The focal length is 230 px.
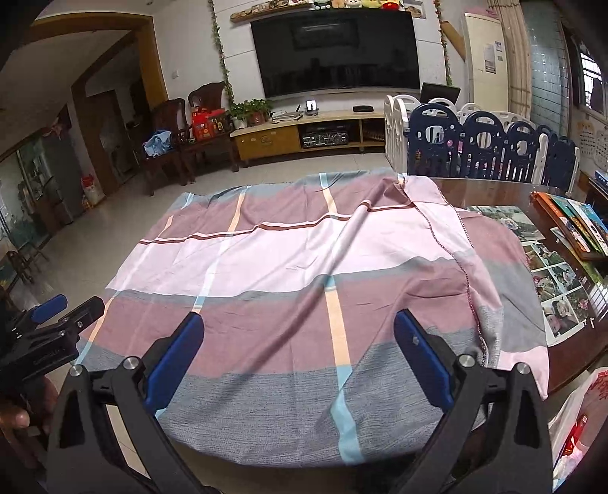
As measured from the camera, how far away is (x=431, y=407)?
0.149 metres

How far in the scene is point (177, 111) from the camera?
7.191ft

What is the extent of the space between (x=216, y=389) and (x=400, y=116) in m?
1.528

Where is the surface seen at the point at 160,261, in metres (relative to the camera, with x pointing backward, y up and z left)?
(-0.393, -0.029, 0.278)

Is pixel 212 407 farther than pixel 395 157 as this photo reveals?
No

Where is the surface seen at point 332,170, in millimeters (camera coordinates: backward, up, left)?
(-1851, 625, -232)

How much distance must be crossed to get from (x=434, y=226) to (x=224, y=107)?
105.06 inches

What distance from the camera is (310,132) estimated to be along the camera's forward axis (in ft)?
6.613

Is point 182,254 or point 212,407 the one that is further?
point 182,254

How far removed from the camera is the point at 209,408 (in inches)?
7.06

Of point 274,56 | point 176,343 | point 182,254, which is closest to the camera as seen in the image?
point 176,343

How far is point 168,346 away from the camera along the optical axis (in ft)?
0.241

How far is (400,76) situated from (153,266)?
8.662ft

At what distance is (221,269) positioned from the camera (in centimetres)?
35.1

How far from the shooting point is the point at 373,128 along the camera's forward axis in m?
1.947

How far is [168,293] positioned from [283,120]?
2.097m

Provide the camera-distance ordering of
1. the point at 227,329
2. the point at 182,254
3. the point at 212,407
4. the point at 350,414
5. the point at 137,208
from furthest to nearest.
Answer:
the point at 137,208 > the point at 182,254 > the point at 227,329 > the point at 212,407 > the point at 350,414

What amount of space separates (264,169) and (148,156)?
1.456 m

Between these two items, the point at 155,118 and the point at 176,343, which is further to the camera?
the point at 155,118

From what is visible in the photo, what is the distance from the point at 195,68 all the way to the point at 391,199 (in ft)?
9.351

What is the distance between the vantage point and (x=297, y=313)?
0.259 m

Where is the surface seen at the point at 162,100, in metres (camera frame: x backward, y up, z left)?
(-2.104, 1.827, 1.759)

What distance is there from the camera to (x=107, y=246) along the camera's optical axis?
1627 mm
